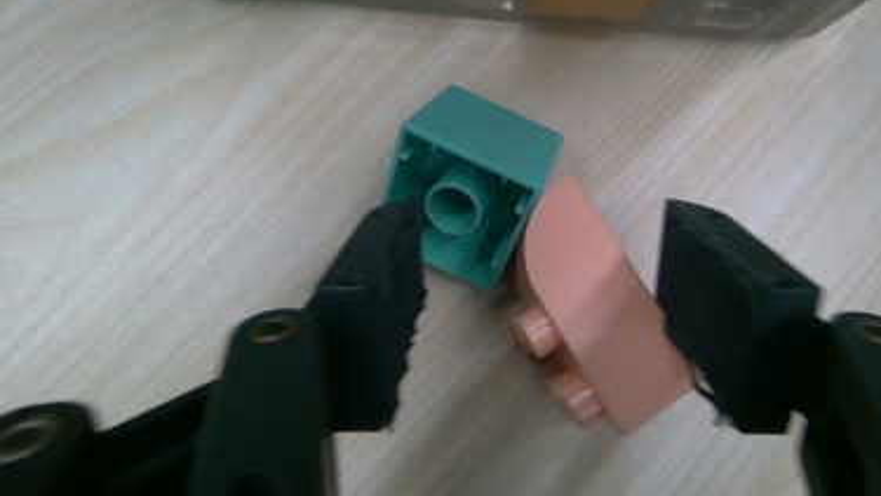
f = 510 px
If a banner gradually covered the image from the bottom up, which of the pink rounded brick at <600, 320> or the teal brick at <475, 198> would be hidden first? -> the pink rounded brick
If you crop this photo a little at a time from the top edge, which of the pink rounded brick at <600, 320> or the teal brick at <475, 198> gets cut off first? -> the teal brick
